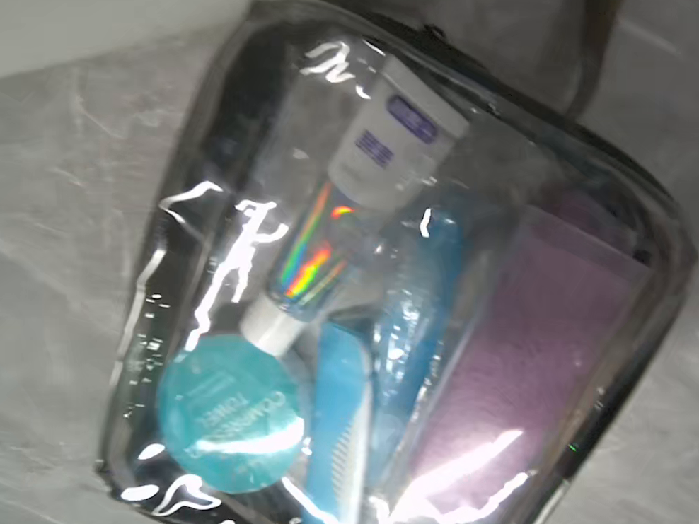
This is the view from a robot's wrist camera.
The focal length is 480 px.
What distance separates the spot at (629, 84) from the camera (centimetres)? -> 14.9
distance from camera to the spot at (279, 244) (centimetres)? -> 17.4
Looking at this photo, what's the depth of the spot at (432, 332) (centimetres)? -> 14.4
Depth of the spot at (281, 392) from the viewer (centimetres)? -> 16.4
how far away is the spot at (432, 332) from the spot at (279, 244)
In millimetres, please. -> 64
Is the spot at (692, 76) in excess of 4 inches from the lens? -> yep
